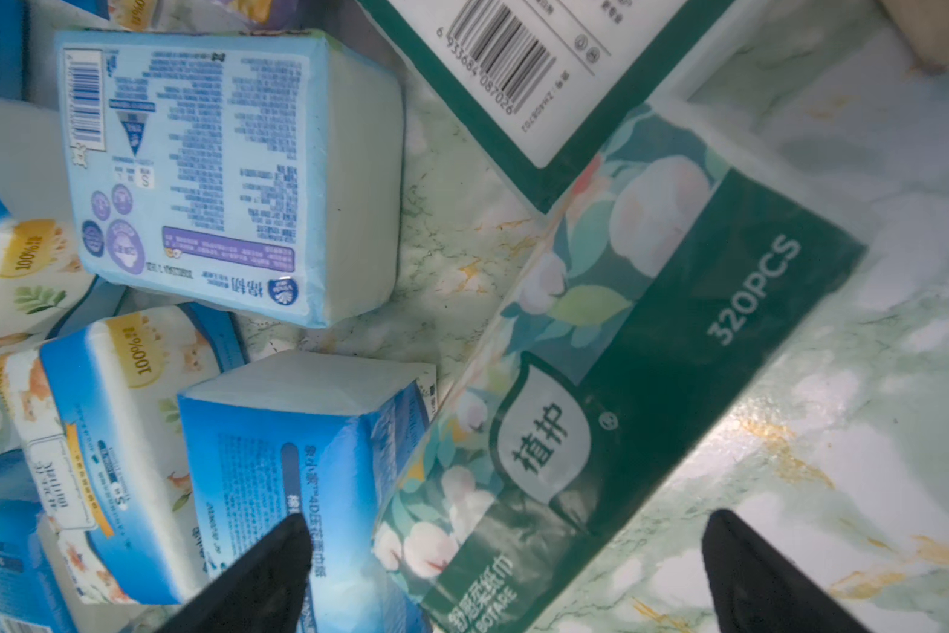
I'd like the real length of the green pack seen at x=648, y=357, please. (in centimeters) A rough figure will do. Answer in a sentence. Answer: The physical length of the green pack seen at x=648, y=357 comes to roughly 14 cm.
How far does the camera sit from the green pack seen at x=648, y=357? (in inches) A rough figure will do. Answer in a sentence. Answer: Seen from the camera, the green pack seen at x=648, y=357 lies at a depth of 3 in.
